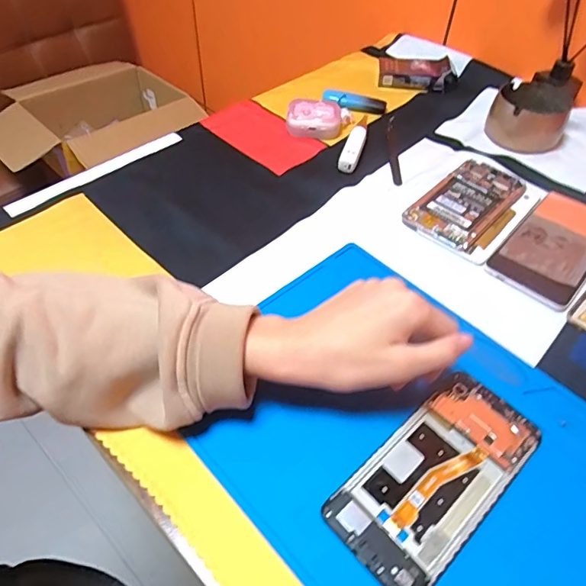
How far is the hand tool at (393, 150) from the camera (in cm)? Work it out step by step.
Edge pixels: (389, 115), (397, 186)
True size across the line of sight ≈ 8.4 cm
Size in the image = √((397 - 389)² + (186 - 115)²) = 71 px
Focal length ≈ 470 px
Distance from the camera = focal length · true size / size in the image = 470 · 8.4 / 71 = 55.6 cm
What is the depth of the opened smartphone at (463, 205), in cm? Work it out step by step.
Edge pixels: (503, 171), (438, 243)
True size across the line of sight ≈ 9.9 cm
Size in the image = √((503 - 438)² + (243 - 171)²) = 97 px
Distance from the camera = focal length · true size / size in the image = 470 · 9.9 / 97 = 48.0 cm
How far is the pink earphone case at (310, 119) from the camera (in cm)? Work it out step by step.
Edge pixels: (285, 119), (342, 119)
True size across the line of sight ≈ 6.8 cm
Size in the image = 342 - 285 = 57 px
Distance from the camera = focal length · true size / size in the image = 470 · 6.8 / 57 = 56.1 cm
